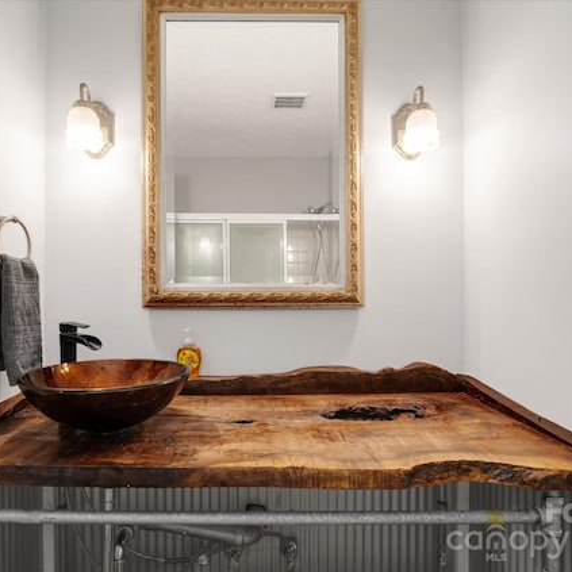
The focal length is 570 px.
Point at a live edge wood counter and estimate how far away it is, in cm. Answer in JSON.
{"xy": [290, 440], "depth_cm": 130.1}
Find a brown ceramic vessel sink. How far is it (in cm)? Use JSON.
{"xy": [103, 391], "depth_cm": 118.9}
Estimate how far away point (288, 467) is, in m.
1.14
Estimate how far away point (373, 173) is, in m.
1.82
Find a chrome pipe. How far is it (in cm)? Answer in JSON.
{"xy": [258, 517], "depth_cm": 117.3}
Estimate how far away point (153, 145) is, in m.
1.79
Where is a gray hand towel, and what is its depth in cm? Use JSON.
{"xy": [12, 319], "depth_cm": 142.1}
